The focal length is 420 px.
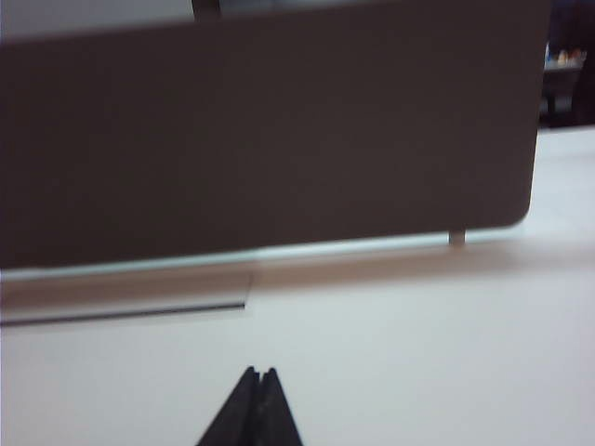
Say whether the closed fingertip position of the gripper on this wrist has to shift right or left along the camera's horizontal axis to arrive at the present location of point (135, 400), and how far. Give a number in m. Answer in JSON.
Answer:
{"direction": "left", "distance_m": 0.152}

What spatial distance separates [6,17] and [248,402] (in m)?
1.973

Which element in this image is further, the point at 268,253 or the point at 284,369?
the point at 268,253

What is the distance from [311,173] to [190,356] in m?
0.274

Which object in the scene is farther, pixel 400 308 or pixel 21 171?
pixel 21 171

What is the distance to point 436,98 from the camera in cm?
51.1

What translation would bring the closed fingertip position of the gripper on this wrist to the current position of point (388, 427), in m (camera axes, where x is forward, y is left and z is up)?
(0.258, -0.080, -0.134)

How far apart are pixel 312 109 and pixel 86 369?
15.43 inches

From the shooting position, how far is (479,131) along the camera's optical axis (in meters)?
0.535

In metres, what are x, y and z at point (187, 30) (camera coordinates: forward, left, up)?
(0.489, 0.133, 0.220)

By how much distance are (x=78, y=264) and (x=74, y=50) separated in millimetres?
319

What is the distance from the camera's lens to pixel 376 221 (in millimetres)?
600

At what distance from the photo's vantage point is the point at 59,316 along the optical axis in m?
0.563

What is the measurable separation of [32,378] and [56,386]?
3.8cm

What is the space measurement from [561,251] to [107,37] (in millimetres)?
654

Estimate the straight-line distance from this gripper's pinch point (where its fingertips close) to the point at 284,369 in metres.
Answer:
0.351

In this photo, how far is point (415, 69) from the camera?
0.489m

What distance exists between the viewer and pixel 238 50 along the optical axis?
19.38 inches

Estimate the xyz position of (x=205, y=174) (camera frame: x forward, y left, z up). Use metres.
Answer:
(0.580, 0.133, 0.065)

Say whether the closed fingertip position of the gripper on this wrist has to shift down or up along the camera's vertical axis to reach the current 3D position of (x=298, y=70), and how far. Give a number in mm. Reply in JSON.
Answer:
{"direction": "up", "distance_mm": 215}

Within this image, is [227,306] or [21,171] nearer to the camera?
[227,306]

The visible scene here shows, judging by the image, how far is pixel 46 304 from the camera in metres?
0.595

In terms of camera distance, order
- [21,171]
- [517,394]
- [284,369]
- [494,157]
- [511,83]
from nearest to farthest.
[517,394] → [284,369] → [511,83] → [494,157] → [21,171]

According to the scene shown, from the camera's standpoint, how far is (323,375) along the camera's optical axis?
416mm

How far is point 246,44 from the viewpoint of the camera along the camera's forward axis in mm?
486

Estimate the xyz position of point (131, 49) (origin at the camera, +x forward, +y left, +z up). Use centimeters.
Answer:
(51.0, 20.5, 20.6)

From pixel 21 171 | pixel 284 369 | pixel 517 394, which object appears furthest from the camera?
pixel 21 171
